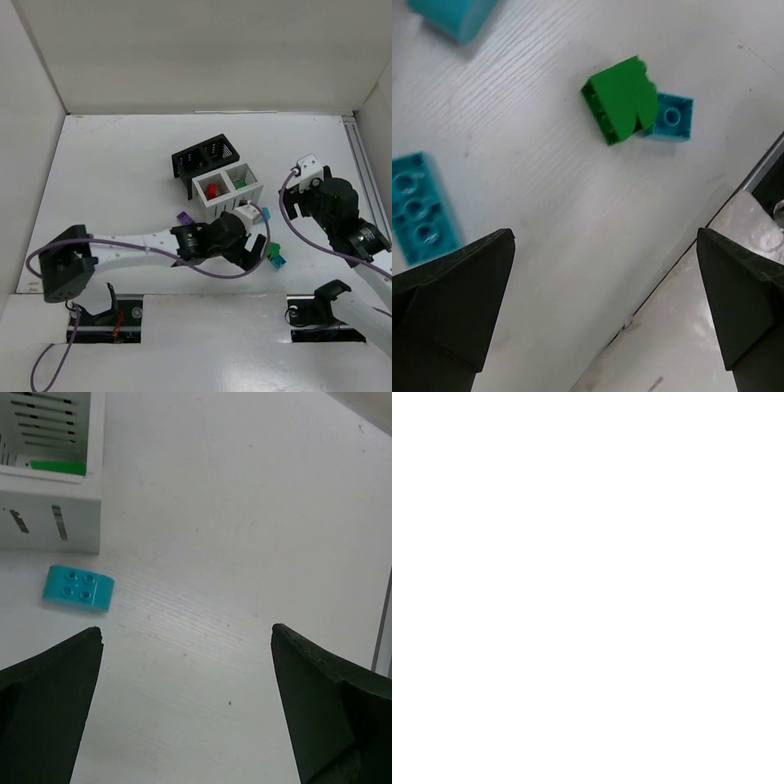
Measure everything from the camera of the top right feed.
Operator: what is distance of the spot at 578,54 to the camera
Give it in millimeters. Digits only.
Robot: 237
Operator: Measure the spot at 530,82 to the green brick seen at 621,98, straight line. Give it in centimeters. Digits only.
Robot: 6.7
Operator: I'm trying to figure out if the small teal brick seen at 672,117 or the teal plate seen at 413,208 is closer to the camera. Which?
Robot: teal plate
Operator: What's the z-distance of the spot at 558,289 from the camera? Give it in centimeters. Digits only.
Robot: 24.2
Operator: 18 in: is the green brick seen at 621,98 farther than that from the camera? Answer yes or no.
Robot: No.
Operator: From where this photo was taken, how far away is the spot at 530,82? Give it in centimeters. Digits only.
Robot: 23.1
